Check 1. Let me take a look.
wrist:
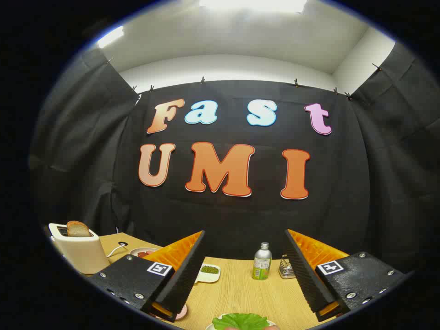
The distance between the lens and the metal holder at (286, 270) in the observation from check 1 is 15 inches.
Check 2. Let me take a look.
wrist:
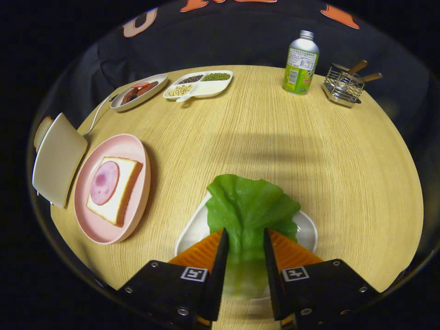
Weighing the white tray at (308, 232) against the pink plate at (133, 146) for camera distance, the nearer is the white tray.
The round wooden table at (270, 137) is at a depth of 9 inches.
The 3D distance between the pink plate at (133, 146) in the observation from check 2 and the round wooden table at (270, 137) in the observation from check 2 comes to 9 inches.
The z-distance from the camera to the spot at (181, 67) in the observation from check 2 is 23 inches.
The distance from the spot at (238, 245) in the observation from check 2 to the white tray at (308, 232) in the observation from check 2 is 3 inches.
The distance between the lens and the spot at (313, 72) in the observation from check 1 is 54 inches.
